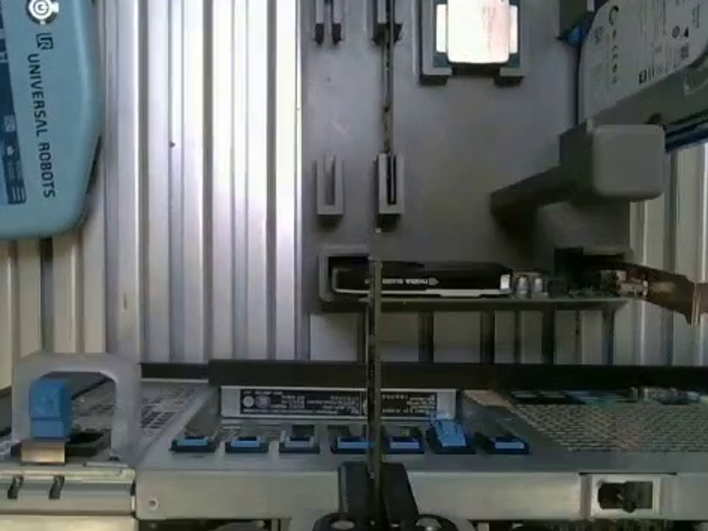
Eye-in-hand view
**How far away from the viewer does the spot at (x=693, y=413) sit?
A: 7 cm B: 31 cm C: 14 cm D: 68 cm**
B

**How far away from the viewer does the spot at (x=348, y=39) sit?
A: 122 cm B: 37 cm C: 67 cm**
B

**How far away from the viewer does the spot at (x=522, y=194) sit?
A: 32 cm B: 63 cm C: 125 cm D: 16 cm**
A

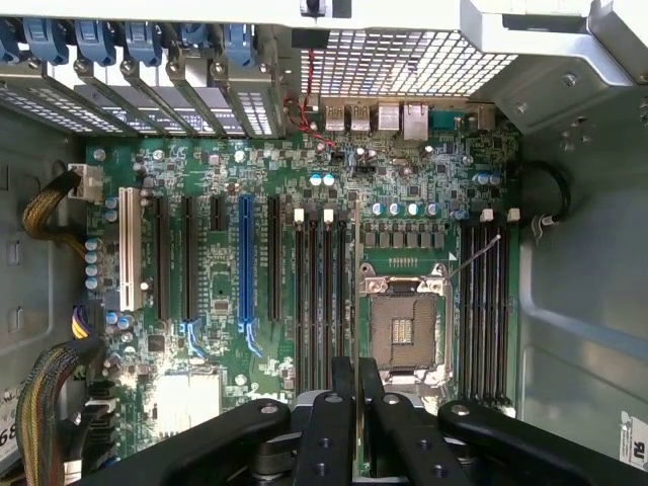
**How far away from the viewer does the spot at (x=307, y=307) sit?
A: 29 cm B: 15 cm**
A

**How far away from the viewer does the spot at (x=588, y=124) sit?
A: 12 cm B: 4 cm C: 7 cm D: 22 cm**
D

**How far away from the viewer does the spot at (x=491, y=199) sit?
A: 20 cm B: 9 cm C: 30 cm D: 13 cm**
C

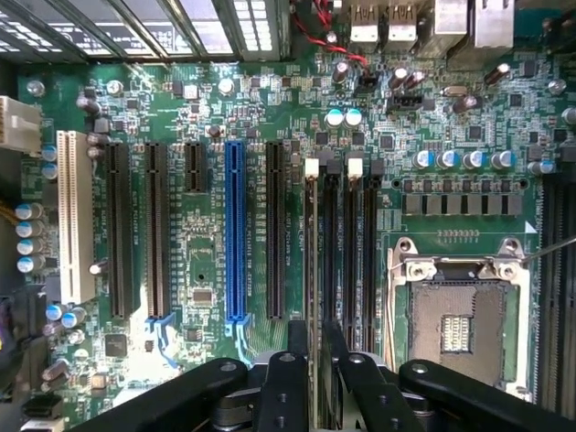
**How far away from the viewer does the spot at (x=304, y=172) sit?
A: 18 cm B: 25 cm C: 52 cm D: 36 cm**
A

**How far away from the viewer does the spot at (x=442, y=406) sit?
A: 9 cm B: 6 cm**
A

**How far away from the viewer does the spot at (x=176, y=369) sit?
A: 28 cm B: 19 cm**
B

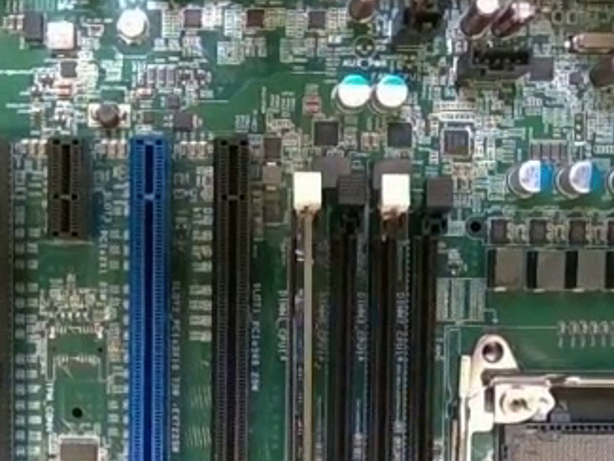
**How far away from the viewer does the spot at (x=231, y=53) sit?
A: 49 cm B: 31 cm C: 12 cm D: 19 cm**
D

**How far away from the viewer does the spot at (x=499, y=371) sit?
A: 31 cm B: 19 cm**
B

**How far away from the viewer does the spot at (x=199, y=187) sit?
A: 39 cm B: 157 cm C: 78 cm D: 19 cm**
D

